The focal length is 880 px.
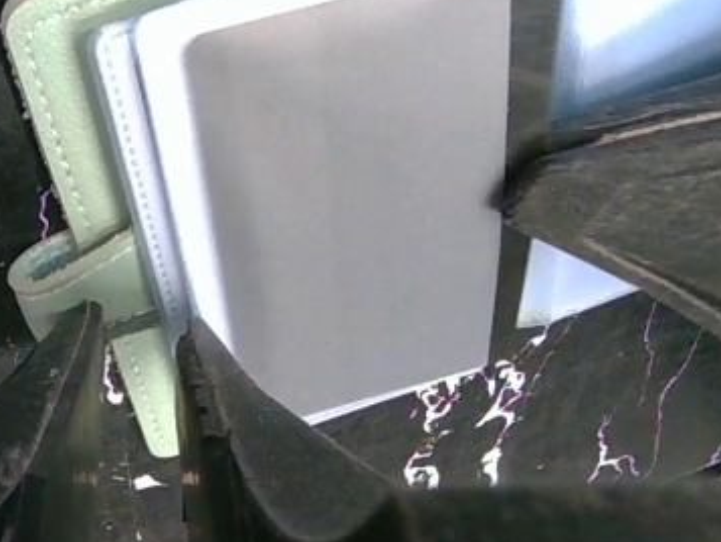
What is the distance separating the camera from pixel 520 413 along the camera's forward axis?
24.6 cm

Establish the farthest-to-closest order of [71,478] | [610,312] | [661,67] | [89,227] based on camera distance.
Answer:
[610,312] → [661,67] → [89,227] → [71,478]

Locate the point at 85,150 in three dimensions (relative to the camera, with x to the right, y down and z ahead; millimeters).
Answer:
(-41, -18, 125)

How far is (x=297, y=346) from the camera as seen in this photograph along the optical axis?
160mm

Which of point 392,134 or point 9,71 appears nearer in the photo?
point 9,71

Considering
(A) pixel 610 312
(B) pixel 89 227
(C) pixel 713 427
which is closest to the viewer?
(B) pixel 89 227

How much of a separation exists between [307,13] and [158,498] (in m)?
0.117

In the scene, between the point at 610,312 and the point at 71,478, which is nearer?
the point at 71,478

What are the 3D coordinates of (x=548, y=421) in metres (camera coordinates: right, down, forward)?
(0.048, 0.040, 0.256)

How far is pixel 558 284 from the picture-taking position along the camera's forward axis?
18.2 centimetres

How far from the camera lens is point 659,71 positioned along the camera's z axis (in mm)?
157

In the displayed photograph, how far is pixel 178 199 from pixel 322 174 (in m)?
0.023

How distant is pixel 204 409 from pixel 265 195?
1.75 inches

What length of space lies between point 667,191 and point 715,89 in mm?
18

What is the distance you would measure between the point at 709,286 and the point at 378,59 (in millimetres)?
67

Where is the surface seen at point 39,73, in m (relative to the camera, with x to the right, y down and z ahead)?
(-0.044, -0.027, 0.115)

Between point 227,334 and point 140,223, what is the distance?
0.097 ft

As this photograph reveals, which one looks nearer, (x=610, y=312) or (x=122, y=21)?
(x=122, y=21)

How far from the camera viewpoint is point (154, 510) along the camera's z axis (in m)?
0.192

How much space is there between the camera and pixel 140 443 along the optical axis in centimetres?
17.7

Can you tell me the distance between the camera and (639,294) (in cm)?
24.1

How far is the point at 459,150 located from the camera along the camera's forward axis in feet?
0.473

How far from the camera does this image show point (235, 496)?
2.96 inches
